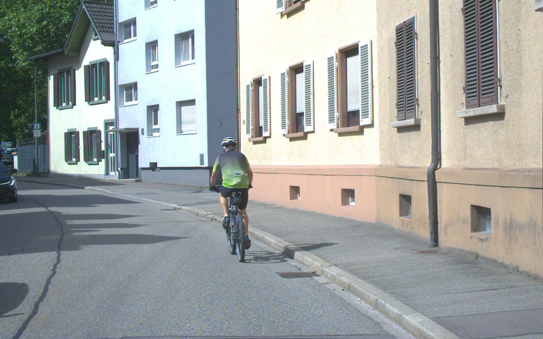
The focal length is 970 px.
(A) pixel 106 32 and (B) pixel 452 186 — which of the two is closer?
(B) pixel 452 186

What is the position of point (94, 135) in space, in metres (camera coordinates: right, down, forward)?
(-8.96, -1.56, 49.55)

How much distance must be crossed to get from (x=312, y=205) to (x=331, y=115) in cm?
227

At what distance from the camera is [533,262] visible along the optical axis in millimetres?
10083

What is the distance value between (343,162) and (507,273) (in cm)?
901

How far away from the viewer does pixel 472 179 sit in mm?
11985

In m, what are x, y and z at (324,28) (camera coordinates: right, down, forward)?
(1.16, -2.90, 20.45)

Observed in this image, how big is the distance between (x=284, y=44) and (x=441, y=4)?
10.4m

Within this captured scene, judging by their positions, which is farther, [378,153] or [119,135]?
[119,135]

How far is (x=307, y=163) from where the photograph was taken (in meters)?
21.8

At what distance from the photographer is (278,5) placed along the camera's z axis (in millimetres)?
24037

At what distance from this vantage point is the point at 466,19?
12459 millimetres

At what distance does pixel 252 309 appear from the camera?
30.9ft

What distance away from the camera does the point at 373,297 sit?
991cm

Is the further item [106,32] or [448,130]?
[106,32]

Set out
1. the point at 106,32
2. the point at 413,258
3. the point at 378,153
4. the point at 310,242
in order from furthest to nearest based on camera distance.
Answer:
the point at 106,32 > the point at 378,153 > the point at 310,242 > the point at 413,258

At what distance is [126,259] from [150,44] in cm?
3057

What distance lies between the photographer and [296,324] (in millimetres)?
8673

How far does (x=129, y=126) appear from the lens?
150 feet

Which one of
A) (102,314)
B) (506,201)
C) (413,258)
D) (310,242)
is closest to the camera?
(102,314)

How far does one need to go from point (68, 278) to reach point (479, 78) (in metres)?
5.59

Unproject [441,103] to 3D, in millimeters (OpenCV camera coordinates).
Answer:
(2352, -849, 13265)

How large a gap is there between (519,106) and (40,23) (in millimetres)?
57962
